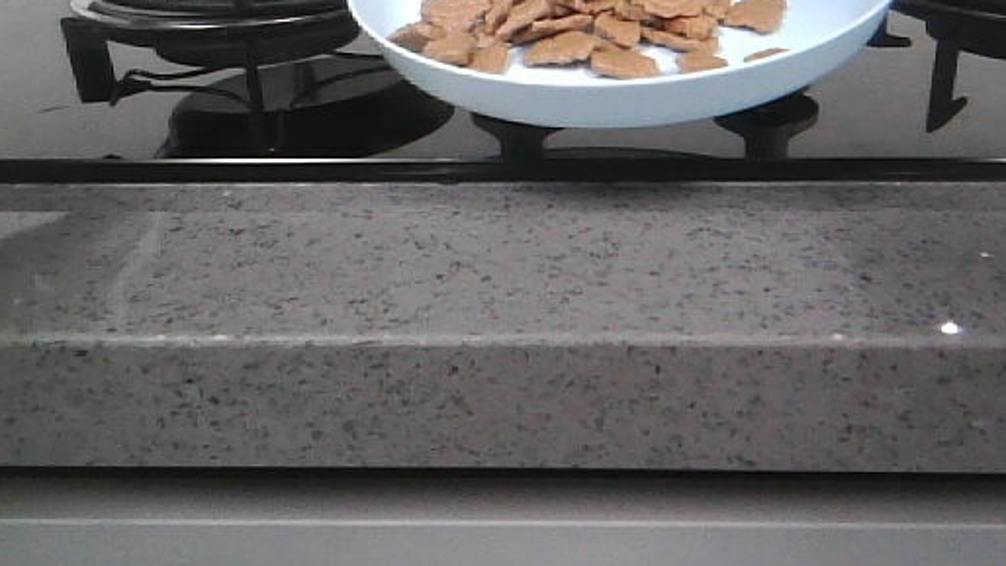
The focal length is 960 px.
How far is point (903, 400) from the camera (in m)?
0.237
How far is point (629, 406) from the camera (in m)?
0.240
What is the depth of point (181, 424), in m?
0.244
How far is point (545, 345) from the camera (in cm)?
23.4
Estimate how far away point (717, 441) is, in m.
0.243
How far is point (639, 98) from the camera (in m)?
0.252
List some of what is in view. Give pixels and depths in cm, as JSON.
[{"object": "brown meat slices pile", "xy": [650, 10], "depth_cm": 30.0}]
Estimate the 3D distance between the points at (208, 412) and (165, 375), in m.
0.014
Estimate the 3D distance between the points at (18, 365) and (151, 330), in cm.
3.5
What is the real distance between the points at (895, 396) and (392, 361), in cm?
12.4
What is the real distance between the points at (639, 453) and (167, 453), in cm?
12.1
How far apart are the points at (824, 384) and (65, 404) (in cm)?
19.0
